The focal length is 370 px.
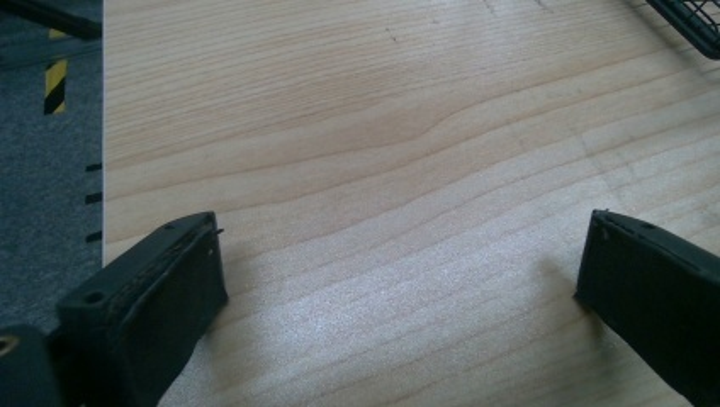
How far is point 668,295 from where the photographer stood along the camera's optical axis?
0.209 feet

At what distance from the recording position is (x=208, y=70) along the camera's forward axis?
0.432 feet

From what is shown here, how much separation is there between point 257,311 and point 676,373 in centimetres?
8.7

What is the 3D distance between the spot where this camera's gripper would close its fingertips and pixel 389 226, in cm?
1.0

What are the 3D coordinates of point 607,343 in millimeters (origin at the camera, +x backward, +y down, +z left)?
(-89, 34, -60)

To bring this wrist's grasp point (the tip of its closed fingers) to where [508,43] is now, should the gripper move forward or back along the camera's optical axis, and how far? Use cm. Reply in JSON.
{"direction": "forward", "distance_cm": 2.3}

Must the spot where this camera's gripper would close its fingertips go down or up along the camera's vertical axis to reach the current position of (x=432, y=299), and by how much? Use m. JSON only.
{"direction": "down", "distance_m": 0.017}

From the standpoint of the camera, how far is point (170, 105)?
0.125 m

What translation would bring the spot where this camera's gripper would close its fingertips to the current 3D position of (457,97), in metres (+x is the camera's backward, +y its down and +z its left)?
(-0.011, -0.043, -0.023)

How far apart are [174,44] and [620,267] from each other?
6.15 inches

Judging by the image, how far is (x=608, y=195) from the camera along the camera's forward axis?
0.107m

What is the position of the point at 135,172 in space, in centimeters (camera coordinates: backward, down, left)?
(-11.4, -1.0, 7.0)

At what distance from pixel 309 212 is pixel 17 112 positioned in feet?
3.306

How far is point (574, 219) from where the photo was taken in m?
0.104

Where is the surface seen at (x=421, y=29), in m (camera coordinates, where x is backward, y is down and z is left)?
(-0.140, -0.066, -0.023)

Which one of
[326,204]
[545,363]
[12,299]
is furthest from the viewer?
[12,299]

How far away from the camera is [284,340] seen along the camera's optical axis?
0.091 metres

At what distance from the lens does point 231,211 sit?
10.7 cm

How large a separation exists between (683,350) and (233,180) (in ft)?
0.362

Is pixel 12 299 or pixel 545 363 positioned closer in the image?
pixel 545 363

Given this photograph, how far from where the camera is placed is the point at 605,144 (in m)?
0.115

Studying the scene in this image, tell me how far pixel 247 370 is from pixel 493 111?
0.348ft

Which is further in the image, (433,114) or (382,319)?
(433,114)

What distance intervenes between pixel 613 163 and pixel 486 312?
64 mm

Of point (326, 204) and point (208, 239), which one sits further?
point (326, 204)

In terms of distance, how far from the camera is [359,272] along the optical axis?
9.8 centimetres

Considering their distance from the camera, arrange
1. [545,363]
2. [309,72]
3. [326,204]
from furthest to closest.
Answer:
[309,72], [326,204], [545,363]
